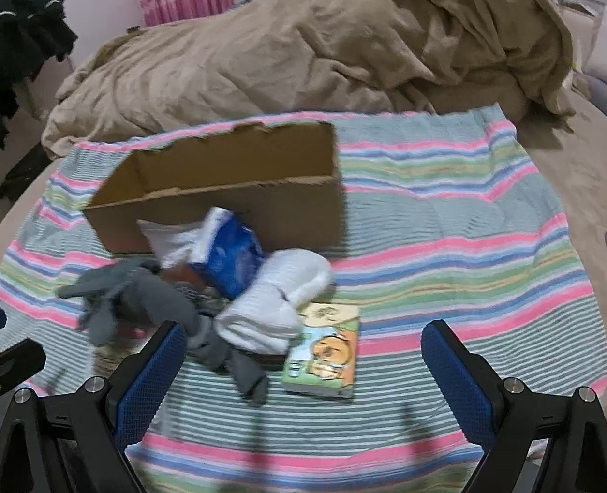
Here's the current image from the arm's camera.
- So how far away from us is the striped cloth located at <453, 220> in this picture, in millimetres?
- It's roughly 267 mm from the lens.
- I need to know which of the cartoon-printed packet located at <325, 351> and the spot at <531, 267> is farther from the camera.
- That's the spot at <531, 267>.
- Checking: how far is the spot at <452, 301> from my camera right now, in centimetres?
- Close to 22.2 cm.
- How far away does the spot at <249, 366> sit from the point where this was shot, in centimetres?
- The depth is 19.1 cm.
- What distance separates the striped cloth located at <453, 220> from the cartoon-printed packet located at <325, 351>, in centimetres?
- I get 18.2 cm.
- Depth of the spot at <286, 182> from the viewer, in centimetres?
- 21.0 cm or so.
